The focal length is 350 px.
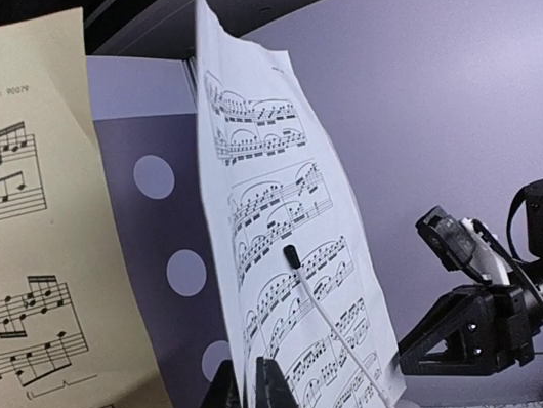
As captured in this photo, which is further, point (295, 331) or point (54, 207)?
point (295, 331)

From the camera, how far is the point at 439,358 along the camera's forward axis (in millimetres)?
242

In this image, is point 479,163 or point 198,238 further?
point 479,163

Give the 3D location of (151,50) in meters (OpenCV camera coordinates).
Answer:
(-1.153, -1.489, 3.022)

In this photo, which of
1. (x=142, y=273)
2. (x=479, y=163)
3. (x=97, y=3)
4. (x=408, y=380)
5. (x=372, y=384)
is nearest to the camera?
(x=142, y=273)

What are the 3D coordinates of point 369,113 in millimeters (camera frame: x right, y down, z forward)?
(190, -173, 640)

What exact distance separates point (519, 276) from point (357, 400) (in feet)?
0.545

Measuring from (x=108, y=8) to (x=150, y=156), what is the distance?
2.852 meters

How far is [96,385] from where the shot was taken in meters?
0.096

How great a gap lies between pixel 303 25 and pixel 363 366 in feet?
2.133

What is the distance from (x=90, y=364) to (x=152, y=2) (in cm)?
290.1

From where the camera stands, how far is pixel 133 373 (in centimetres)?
10.5

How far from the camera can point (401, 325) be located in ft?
2.341

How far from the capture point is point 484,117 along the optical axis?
20.95 inches

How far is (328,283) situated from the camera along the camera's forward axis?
0.200 m

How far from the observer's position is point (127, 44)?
9.202 ft

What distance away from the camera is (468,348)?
0.749 ft

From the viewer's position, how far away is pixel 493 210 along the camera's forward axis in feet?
1.844

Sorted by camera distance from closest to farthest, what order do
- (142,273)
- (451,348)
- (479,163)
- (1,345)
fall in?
(1,345), (142,273), (451,348), (479,163)

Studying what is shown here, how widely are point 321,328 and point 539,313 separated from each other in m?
0.198

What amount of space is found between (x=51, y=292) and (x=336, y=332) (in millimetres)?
158

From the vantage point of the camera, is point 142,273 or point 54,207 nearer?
point 54,207

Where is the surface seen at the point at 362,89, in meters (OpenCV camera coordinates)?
(0.177, -0.218, 0.634)
